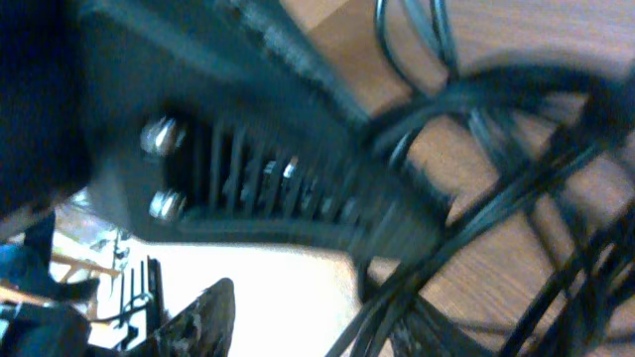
The point at (581, 55) to the point at (438, 321), how far, in cm? Round it. 44
Compute the depth of the point at (401, 212) in camera coordinates. In cm, please. Round it. 7
Judging from the image, how far is the point at (144, 242) from the point at (32, 237), in cm? Round it. 178
I need to know if the point at (32, 237) is closer than 300 centimeters to the camera. Reply YES or NO. YES
Check the photo: how much farther is the point at (581, 55) than the point at (317, 170), in cm? Round it. 30
In this picture, how far from the camera is the point at (438, 321), in cm? Round it. 7
